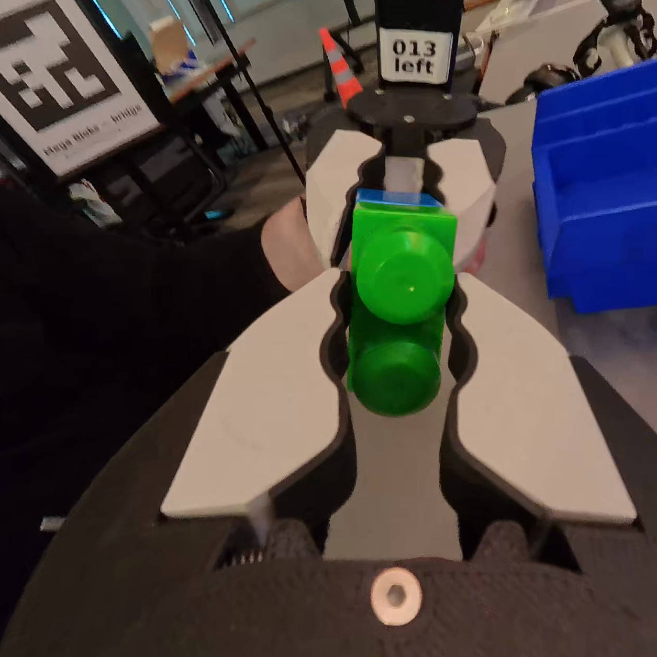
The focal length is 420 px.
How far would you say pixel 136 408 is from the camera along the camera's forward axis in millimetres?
421

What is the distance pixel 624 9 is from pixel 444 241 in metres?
0.78

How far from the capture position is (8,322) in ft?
1.15

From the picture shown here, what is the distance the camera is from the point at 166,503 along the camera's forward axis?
0.232ft

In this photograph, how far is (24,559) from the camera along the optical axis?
0.34 meters

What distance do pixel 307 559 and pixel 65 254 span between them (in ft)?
1.27

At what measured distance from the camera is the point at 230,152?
12.781 feet

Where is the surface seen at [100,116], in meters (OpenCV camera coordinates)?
(-0.393, -0.386, 0.805)

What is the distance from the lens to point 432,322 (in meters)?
0.13

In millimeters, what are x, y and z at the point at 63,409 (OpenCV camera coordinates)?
(-197, 58, 370)

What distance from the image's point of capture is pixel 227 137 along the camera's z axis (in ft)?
11.61

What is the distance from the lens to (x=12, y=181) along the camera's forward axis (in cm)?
137.7

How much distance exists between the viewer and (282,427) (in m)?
0.08

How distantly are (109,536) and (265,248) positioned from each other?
0.33 meters

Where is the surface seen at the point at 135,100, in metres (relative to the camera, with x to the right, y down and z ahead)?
(-0.340, -0.424, 0.812)

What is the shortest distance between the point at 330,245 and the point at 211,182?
2.04 meters
